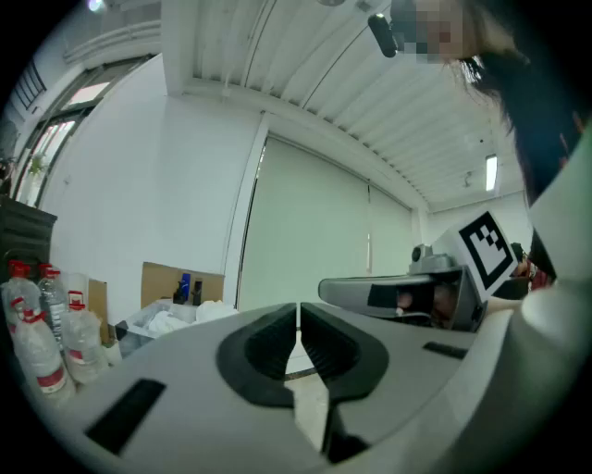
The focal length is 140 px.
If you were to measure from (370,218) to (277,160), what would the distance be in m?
1.577

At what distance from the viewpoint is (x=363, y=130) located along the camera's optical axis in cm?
156.3

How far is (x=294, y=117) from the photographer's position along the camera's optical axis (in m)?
1.316

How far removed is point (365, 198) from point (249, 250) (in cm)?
187.8

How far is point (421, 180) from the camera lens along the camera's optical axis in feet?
7.422

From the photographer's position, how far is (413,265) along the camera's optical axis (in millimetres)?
139

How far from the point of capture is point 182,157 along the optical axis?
86.4cm

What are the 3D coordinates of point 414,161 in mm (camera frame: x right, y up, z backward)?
(2083, 1314, -1855)

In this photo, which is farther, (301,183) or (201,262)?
(301,183)

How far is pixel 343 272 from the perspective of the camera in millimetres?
1605

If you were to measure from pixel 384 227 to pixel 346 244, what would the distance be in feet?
3.414

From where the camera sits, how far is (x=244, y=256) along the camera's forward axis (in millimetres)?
1137

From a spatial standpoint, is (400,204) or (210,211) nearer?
(210,211)

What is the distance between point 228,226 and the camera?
98.2 centimetres

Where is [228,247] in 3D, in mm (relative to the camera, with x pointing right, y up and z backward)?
(-496, -85, -945)

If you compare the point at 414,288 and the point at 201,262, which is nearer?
the point at 414,288

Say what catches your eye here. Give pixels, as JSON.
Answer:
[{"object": "towels", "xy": [176, 322]}]

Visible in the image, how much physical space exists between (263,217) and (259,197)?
0.636 feet
